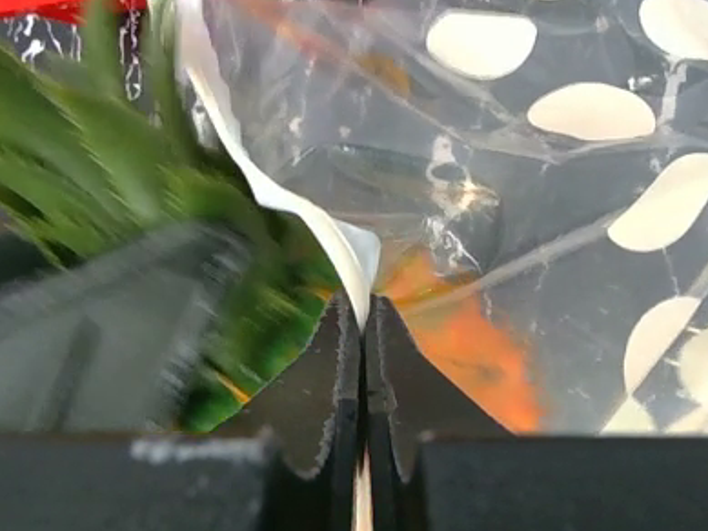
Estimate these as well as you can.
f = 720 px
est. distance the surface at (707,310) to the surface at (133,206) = 24.2 centimeters
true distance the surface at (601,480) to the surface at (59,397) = 14.1 centimeters
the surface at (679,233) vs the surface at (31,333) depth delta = 14.6 centimeters
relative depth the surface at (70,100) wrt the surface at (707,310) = -15.3 centimeters
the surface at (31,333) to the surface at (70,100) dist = 4.8 centimeters
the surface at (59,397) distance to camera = 15.3 centimeters
